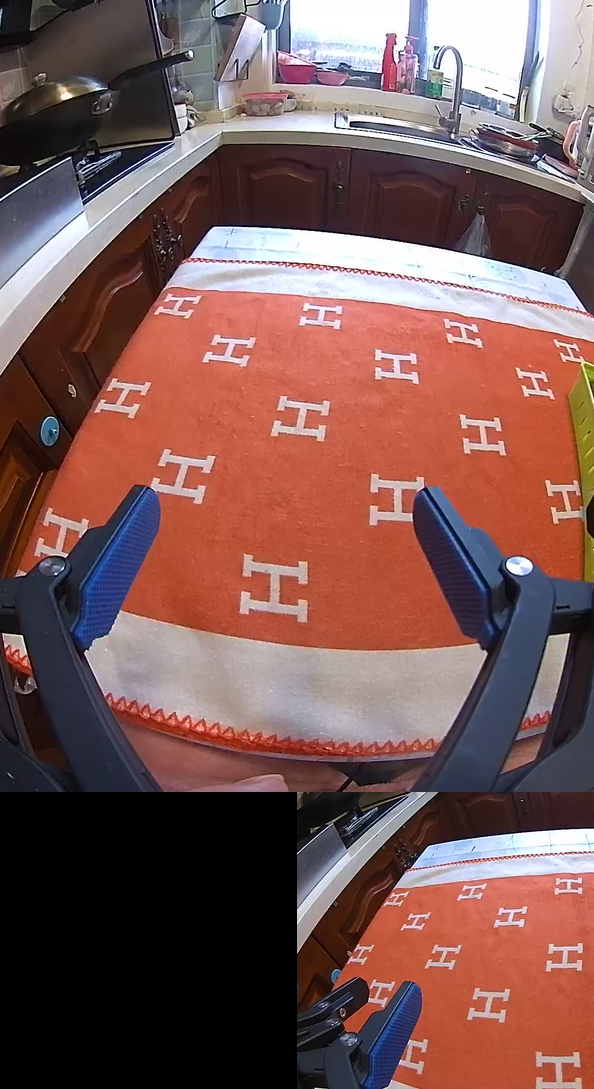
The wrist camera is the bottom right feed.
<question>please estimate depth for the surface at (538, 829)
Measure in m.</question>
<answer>about 0.964m</answer>
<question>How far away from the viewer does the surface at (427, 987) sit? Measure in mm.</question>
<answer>about 358mm</answer>
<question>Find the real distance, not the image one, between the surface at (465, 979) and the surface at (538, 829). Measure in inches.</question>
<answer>about 34.8in</answer>
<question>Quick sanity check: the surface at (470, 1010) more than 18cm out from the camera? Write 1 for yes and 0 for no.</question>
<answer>1</answer>
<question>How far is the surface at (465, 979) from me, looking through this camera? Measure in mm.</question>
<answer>about 343mm</answer>
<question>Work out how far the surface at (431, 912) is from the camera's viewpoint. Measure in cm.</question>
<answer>about 47.0cm</answer>
